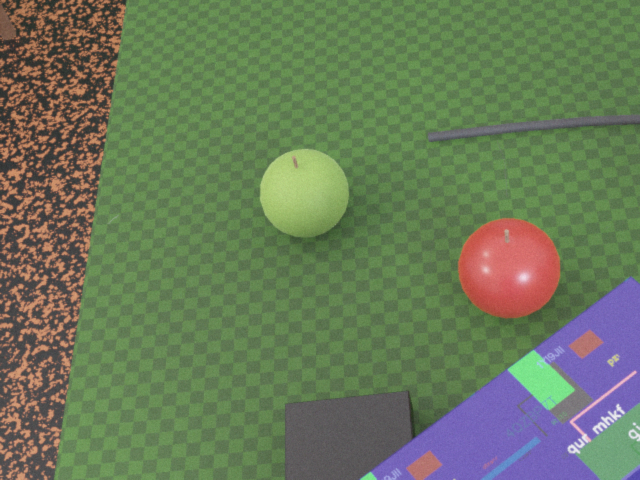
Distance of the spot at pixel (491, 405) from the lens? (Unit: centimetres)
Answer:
40.7 centimetres.
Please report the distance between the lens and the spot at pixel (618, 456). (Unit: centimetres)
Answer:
38.7 centimetres.
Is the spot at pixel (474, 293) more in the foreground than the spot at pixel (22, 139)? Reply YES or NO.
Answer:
YES.
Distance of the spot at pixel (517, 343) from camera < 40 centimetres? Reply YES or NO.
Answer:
NO.
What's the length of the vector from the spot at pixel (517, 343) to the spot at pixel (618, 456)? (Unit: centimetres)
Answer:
28.7 centimetres.
